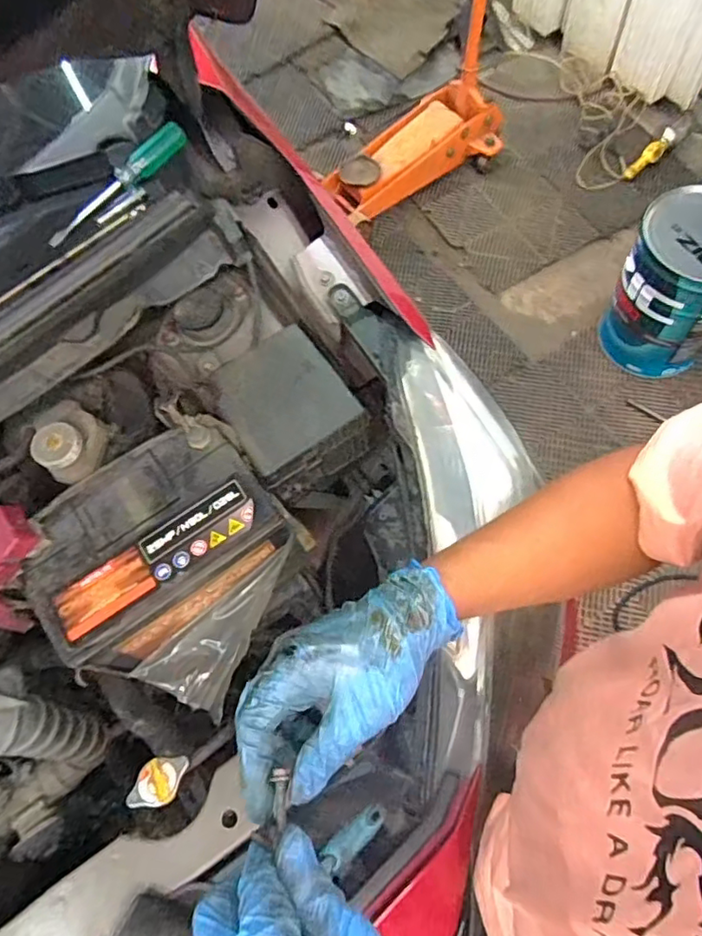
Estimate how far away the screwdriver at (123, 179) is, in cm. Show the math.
Opposite edges: (173, 121), (55, 247)
Physical span across the line of sight ≈ 18.7 cm
Span in the image = √((173 − 55)² + (247 − 121)²) = 173 px
Focal length ≈ 590 px
Distance from the camera = focal length × physical span ÷ span in the image = 590 × 18.7 ÷ 173 = 63.8 cm
